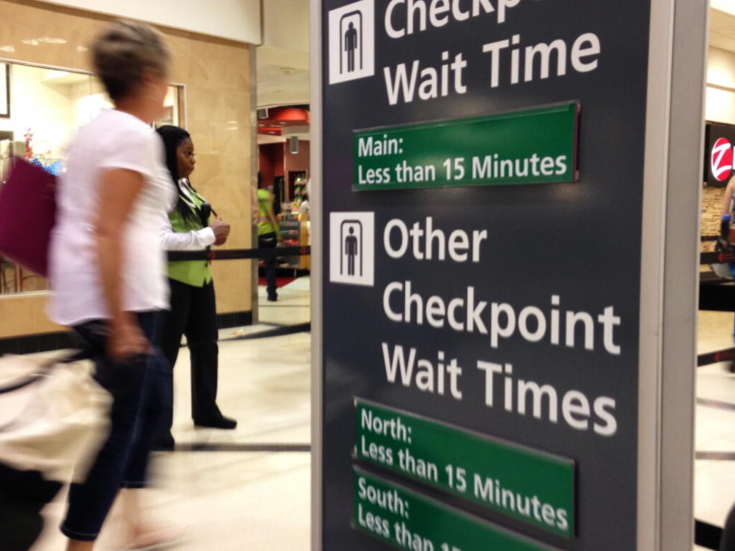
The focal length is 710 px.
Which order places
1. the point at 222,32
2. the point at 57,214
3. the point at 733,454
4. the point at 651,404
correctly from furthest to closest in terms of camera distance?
the point at 222,32
the point at 733,454
the point at 57,214
the point at 651,404

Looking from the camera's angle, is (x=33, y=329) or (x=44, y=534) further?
(x=33, y=329)

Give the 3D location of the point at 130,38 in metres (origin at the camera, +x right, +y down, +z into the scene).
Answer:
(-0.65, -0.65, 1.95)

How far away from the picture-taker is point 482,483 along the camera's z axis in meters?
1.48

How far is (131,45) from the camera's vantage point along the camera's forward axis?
6.40ft

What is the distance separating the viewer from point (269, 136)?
22653 millimetres

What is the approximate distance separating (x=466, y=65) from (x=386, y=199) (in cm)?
38

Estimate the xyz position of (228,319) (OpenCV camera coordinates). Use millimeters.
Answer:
(-1539, 491, 7922)

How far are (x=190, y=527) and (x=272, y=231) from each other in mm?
7334

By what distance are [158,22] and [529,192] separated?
21.2 ft

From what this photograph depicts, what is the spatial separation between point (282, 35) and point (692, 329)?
7670 millimetres

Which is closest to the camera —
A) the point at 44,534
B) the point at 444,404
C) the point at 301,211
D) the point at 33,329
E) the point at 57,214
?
the point at 444,404

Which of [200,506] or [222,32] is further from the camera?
[222,32]

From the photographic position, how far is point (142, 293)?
1959 mm

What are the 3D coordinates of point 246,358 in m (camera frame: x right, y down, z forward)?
(-0.99, 0.67, 5.80)

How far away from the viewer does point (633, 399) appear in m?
1.23

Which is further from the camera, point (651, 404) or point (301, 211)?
point (301, 211)

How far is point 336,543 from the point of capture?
1.90m

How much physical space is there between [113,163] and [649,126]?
1250 mm

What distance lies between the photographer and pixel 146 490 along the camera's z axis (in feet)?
9.33

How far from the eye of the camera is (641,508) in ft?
4.01

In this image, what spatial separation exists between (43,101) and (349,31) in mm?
5534

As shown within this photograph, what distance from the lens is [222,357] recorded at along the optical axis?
5.83 m
